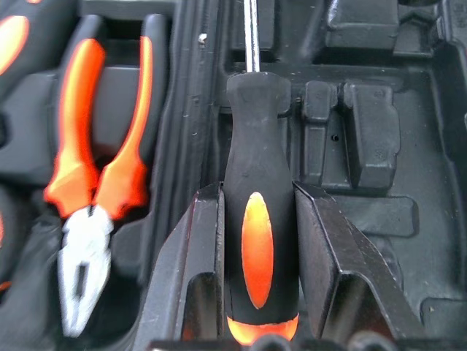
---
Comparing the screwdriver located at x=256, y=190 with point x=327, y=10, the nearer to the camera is the screwdriver located at x=256, y=190.
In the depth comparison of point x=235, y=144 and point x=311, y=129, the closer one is point x=235, y=144.
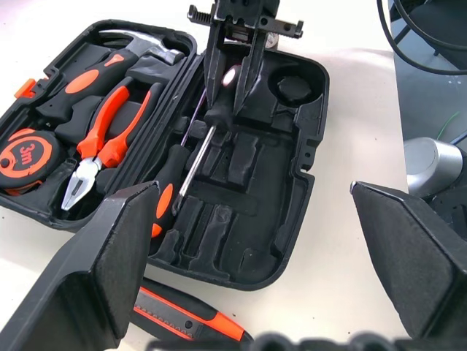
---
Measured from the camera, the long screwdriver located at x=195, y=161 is 253 mm away.
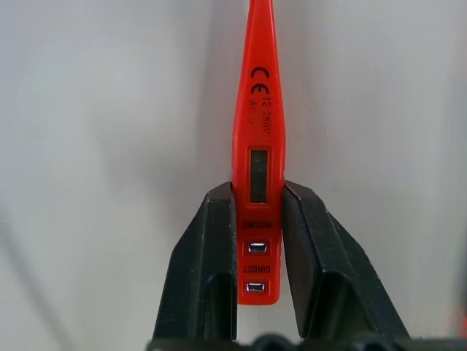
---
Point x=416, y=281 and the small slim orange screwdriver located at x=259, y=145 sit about 84 mm from each other.
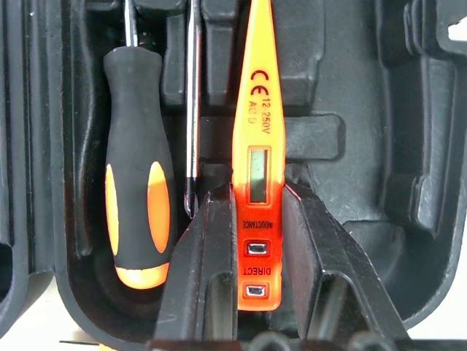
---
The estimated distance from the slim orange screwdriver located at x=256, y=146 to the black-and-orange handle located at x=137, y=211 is 45 mm.
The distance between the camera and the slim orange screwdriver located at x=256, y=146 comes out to 91 mm.
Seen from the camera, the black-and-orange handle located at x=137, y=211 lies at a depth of 96 mm.
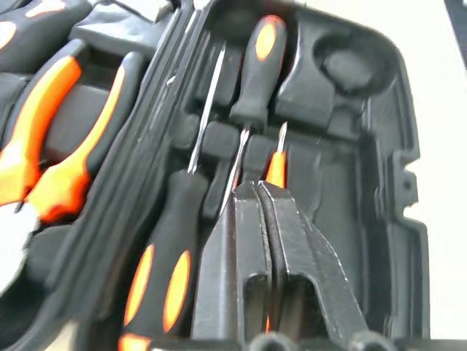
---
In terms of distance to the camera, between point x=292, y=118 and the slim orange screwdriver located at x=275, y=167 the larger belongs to point x=292, y=118.
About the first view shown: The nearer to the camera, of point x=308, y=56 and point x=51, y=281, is point x=51, y=281.
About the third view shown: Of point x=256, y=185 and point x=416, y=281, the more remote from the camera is point x=416, y=281.
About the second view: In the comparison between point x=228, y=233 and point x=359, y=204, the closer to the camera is point x=359, y=204.
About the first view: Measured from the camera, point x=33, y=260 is 120 mm away.
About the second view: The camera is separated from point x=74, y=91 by 281 mm.
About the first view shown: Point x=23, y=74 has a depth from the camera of 137 mm.
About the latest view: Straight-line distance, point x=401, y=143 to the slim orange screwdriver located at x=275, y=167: 80 mm.
